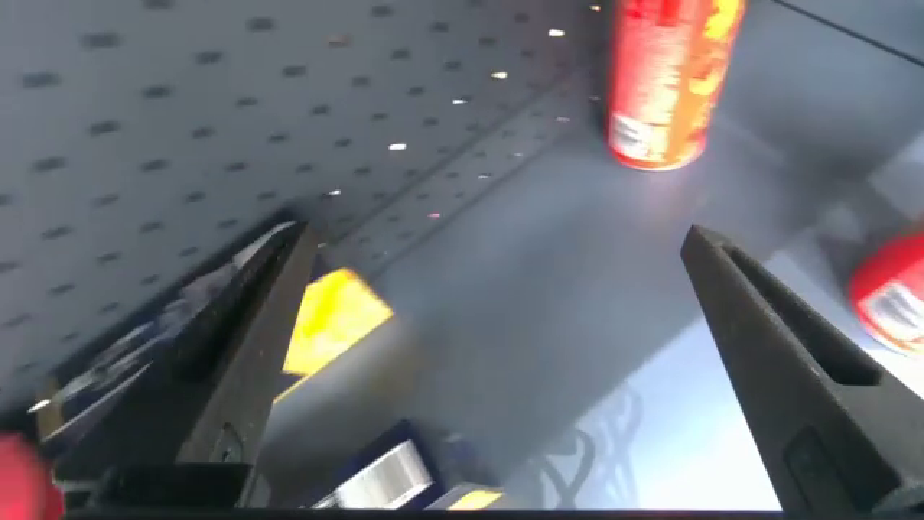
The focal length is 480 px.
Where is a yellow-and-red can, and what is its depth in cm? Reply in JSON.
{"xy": [674, 36], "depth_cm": 24.1}
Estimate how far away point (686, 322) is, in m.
0.284
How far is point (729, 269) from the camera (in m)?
0.101
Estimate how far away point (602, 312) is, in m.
0.298
